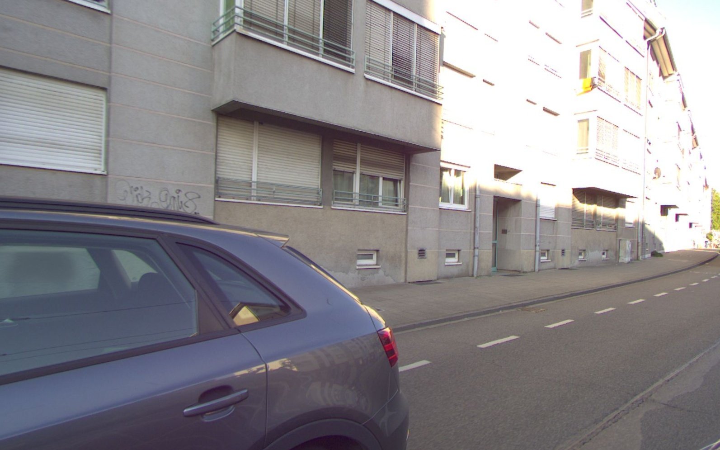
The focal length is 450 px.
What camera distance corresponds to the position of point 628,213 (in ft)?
74.9

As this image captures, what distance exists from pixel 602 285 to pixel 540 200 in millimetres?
4590

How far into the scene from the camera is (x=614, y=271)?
16.4 m

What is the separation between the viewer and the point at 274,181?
29.9 feet

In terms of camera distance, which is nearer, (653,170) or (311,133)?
(311,133)

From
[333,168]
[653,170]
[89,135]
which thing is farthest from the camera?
[653,170]

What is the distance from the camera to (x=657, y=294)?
11.1 m

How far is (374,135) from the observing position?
32.8 feet

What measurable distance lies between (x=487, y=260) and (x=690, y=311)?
6.18 m

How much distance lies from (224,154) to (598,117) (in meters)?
16.0

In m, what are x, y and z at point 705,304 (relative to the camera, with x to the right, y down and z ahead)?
(7.31, 1.61, 9.67)

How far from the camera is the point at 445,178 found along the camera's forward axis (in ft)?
44.5

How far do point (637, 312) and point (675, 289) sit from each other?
4.77 meters

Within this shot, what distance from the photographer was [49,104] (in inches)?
259

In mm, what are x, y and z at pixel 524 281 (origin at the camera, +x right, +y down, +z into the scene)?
(4595, 1517, 12657)

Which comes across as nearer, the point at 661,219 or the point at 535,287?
the point at 535,287

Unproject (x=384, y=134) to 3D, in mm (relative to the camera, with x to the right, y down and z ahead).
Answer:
(543, -1928, 9925)

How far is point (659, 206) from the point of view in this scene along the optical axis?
3001 centimetres

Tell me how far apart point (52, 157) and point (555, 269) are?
15.5 meters

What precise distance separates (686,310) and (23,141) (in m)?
11.7

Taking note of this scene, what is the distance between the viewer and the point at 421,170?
1213 cm

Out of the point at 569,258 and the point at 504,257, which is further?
the point at 569,258

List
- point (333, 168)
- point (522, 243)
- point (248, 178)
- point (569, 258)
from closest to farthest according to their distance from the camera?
point (248, 178), point (333, 168), point (522, 243), point (569, 258)
